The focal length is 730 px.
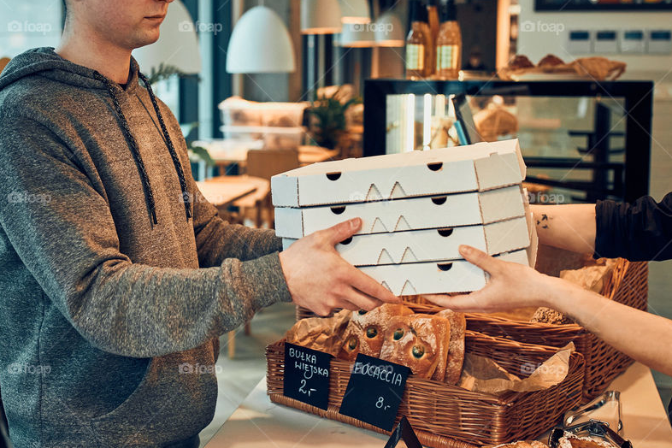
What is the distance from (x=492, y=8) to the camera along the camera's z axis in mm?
14852

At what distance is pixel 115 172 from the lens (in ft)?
4.18

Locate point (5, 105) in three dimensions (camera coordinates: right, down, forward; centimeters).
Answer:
(-53, -19, 119)

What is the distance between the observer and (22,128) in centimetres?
117

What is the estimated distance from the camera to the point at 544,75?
8.50 feet

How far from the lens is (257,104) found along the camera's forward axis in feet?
26.8

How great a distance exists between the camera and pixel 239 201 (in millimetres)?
5582

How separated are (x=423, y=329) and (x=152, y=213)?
591 millimetres

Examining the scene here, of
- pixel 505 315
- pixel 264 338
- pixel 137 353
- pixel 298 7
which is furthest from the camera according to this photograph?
pixel 298 7

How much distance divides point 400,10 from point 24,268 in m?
18.3

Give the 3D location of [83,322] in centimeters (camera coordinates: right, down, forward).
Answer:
(-40, 15, 116)

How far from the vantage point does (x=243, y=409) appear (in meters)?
1.62

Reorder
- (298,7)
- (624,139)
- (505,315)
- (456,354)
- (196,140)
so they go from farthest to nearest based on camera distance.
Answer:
1. (298,7)
2. (196,140)
3. (624,139)
4. (505,315)
5. (456,354)

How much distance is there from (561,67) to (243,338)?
9.74 feet

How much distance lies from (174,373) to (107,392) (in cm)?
12

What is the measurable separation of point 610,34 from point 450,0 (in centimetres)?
123

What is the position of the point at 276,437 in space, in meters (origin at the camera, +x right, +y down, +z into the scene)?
(-0.12, 0.43, 1.47)

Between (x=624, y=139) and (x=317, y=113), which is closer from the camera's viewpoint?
(x=624, y=139)

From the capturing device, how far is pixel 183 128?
672cm

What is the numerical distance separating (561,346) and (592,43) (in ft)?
7.50

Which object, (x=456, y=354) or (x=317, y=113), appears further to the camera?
(x=317, y=113)

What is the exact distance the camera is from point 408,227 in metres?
1.17

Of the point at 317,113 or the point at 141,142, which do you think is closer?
the point at 141,142
